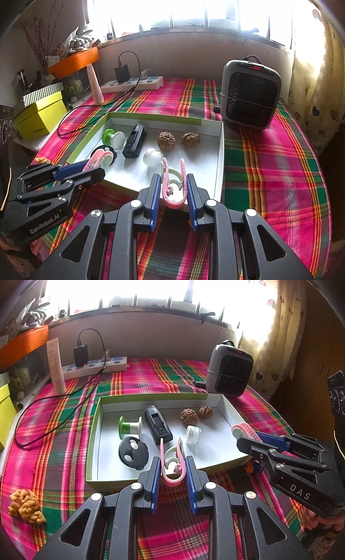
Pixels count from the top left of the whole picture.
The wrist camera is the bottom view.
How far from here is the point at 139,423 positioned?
0.172 meters

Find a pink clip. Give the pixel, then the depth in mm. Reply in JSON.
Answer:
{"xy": [173, 482], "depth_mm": 103}

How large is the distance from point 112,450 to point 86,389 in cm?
19.9

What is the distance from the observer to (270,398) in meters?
0.778

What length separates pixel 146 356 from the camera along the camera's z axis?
1.615 ft

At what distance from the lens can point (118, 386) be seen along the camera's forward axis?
0.285m

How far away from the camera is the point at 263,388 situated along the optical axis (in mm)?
678

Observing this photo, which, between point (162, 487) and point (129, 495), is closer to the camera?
point (129, 495)

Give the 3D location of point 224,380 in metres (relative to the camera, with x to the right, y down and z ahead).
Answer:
(0.122, -0.110, 0.282)

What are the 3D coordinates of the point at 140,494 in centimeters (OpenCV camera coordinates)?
(-2.0, 4.2, 7.3)

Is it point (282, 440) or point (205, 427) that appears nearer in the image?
point (282, 440)

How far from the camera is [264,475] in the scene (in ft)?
0.576

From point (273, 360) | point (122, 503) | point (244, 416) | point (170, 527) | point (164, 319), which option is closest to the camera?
point (122, 503)

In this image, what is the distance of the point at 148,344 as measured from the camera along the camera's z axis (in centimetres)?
46.0

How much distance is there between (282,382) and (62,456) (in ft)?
3.924

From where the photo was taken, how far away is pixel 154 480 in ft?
0.280

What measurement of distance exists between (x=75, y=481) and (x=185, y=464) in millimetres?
142
